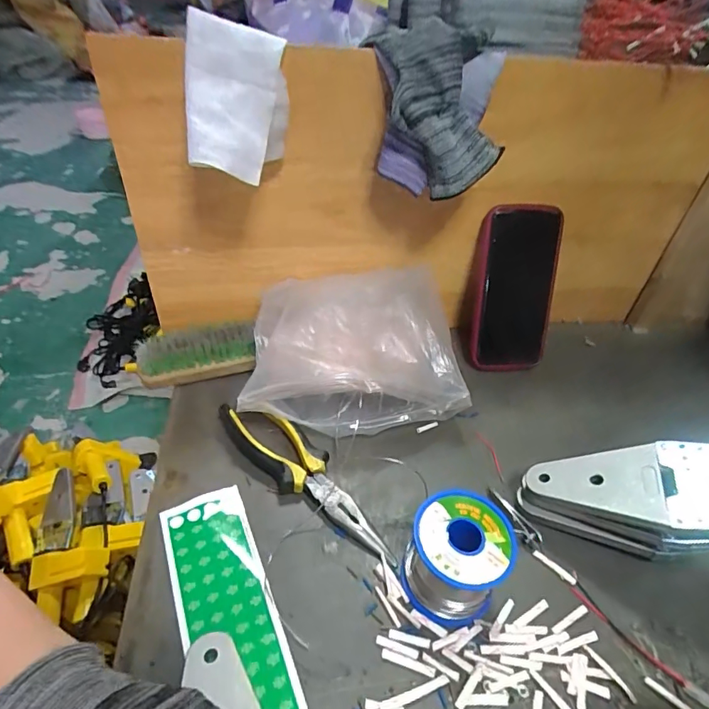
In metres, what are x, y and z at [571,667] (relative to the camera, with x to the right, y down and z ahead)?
(0.141, 0.203, 0.306)

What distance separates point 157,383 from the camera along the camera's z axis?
461 millimetres

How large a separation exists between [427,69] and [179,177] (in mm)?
218

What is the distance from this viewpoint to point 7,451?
0.886 metres

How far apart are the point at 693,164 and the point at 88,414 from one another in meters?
1.550

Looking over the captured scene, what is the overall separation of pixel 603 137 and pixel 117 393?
145.7 cm

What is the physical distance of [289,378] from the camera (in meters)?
0.398

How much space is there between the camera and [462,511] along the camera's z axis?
1.053ft

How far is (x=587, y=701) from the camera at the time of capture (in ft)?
0.957

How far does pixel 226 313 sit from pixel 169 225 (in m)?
0.102

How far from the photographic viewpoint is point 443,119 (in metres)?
0.363

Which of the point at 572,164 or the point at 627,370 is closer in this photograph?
the point at 572,164

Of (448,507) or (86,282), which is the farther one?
(86,282)

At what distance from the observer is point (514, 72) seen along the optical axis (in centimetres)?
37.4

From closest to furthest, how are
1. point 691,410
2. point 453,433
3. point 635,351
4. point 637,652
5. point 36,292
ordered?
point 637,652 < point 453,433 < point 691,410 < point 635,351 < point 36,292

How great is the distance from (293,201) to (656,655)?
1.465ft

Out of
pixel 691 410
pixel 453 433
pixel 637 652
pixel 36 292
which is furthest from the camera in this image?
pixel 36 292

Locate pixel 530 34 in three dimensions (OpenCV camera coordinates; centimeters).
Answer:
(15.0, -27.4, 40.4)

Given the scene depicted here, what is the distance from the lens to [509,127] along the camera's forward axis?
41.2cm

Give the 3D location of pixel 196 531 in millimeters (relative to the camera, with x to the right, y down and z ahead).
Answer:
(-119, 133, 355)

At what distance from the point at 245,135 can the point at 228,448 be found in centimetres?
25.5

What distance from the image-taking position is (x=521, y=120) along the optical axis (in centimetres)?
41.0
